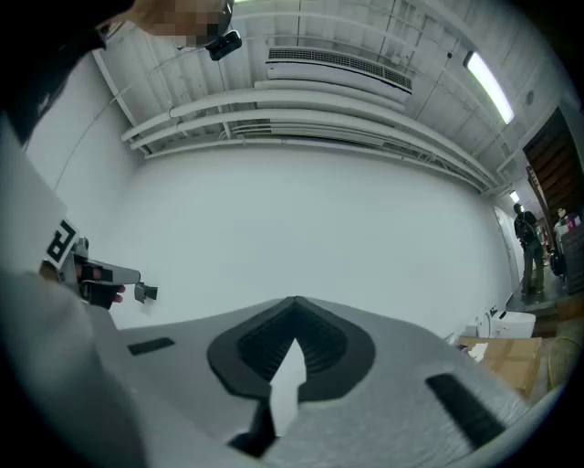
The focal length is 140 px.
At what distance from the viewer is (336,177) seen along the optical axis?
3.874ft

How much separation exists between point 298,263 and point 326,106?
53.17 inches

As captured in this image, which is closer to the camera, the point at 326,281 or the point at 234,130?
the point at 326,281

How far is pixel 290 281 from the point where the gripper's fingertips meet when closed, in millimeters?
767

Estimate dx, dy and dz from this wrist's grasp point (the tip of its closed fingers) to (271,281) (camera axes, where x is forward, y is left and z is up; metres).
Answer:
(0.721, 0.124, -0.255)

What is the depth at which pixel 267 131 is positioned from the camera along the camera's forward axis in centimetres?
124.9

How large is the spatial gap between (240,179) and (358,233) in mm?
1087

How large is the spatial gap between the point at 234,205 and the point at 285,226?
1.467 feet

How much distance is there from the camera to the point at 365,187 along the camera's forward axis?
3.774ft

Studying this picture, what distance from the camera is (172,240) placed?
0.912m

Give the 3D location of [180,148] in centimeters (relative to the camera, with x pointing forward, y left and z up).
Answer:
(122.6, 134.5, 99.7)

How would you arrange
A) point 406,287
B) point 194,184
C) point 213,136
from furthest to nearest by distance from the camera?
point 213,136, point 194,184, point 406,287

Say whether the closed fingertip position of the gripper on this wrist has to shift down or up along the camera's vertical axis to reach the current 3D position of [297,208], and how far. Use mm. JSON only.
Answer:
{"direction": "up", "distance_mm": 228}

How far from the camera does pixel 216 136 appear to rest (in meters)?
1.467

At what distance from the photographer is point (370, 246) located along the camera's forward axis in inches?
36.75

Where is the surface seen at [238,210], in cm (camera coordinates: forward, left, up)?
(102.3, 41.9, 16.4)

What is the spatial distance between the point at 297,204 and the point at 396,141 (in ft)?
4.623

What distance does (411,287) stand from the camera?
81.2 centimetres

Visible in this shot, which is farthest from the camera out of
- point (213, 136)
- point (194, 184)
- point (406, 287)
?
point (213, 136)

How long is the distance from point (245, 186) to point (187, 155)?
3.444 ft

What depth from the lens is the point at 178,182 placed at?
3.770 ft

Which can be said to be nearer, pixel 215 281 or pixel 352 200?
pixel 215 281

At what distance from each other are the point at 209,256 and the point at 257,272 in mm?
378

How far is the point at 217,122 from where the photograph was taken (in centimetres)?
100.4

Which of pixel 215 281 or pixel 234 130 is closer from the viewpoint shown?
pixel 215 281

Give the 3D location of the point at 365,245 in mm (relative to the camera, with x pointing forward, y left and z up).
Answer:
(935, -534, -100)

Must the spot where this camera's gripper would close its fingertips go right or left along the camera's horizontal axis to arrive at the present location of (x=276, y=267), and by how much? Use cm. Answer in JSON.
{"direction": "left", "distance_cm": 9.3}
